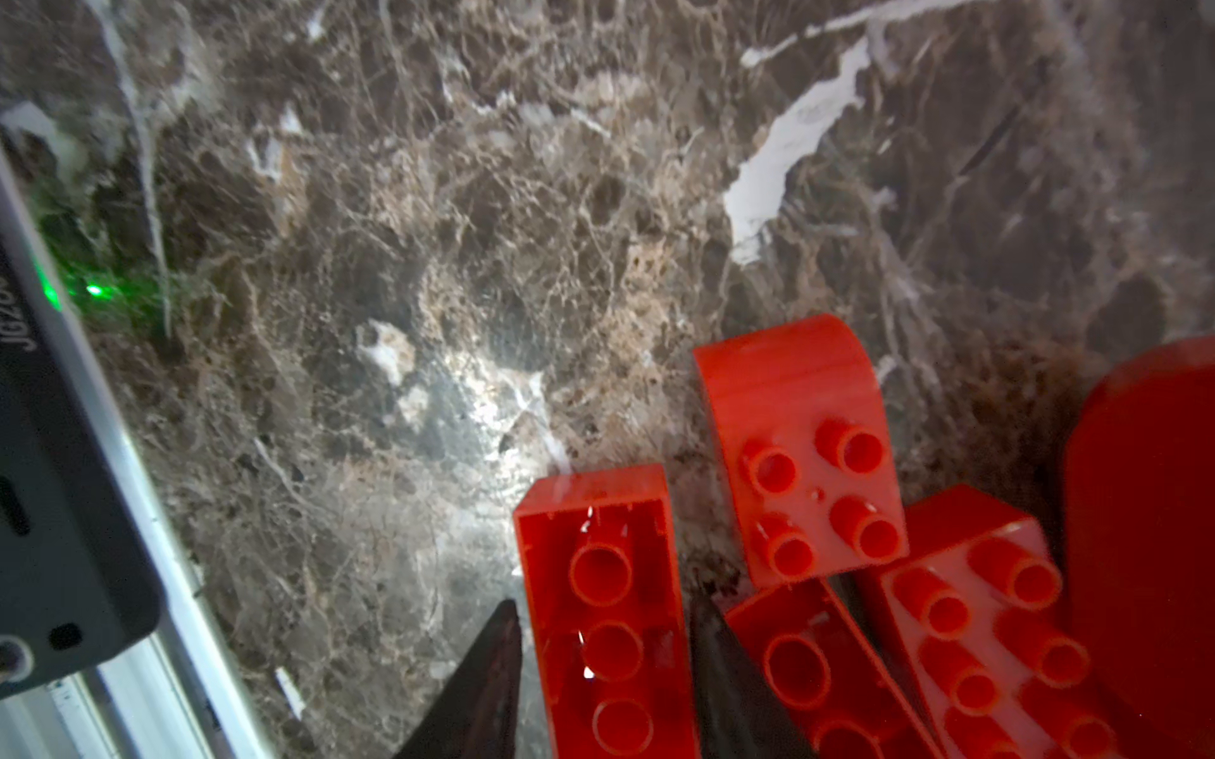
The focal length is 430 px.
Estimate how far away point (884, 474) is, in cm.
8.3
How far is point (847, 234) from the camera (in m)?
0.097
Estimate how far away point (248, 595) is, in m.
0.120
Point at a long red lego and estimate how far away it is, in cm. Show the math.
Pixel: (791, 383)
Endpoints: (726, 470), (887, 430)
Span in the image = √((887 − 726)² + (470 − 430)²) = 166 px
Real span ≈ 3.1 cm
Depth = focal length × real span / span in the image = 430 × 3.1 / 166 = 8.0 cm
